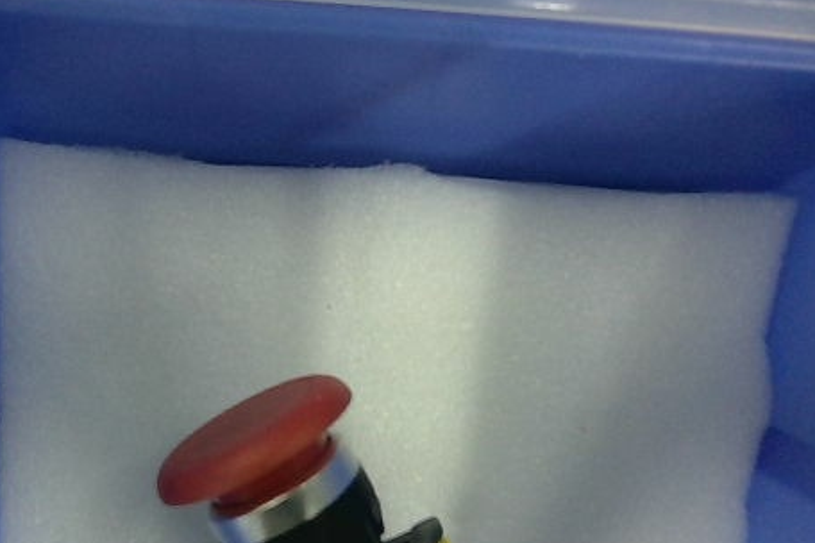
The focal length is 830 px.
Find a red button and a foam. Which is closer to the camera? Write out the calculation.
Red button: pixel (268, 443), depth ≈ 14.6 cm
Foam: pixel (547, 347), depth ≈ 18.5 cm
Comparison: 14.6 < 18.5
Closer to the camera: red button
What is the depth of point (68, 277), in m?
0.178
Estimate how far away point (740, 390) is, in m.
0.188
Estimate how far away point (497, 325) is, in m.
0.184
